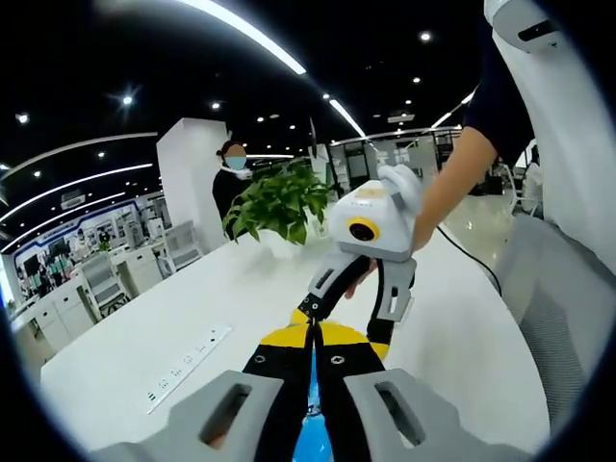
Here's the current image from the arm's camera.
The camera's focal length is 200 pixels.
Give me the direct distance from the spot at 207,120 to the spot at 299,89. Measure in cm.
Answer: ~180 centimeters
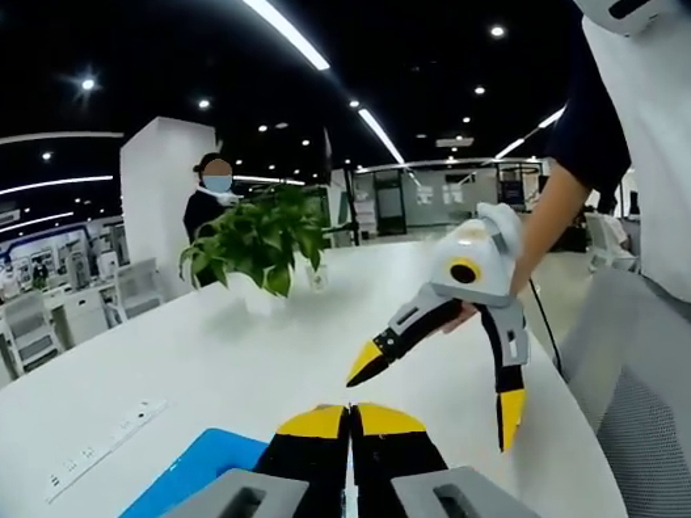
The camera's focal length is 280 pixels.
Give me the direct distance from the spot at 551,310 to the spot at 130,336. Measure in cm.
Answer: ~312 centimeters
